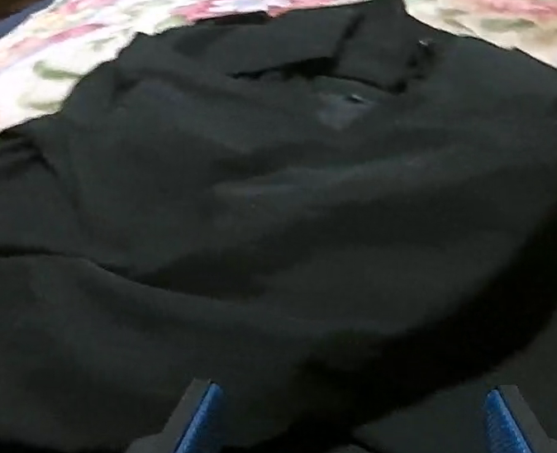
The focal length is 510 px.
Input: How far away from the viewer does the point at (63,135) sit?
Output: 32.9 centimeters
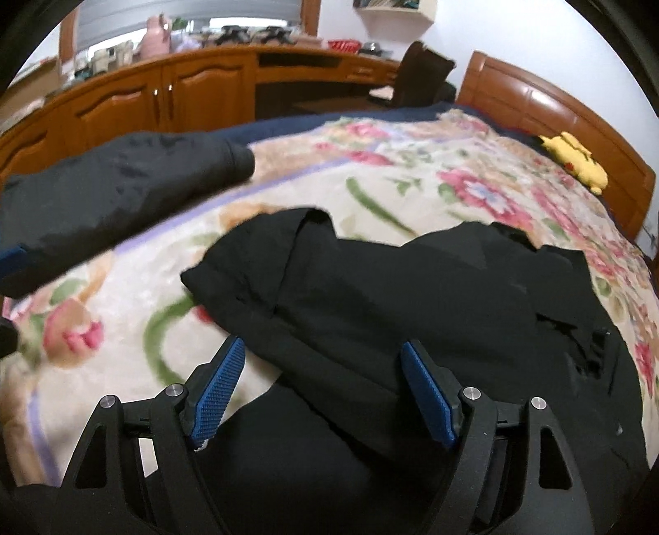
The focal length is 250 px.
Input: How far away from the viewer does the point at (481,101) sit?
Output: 103.2 centimeters
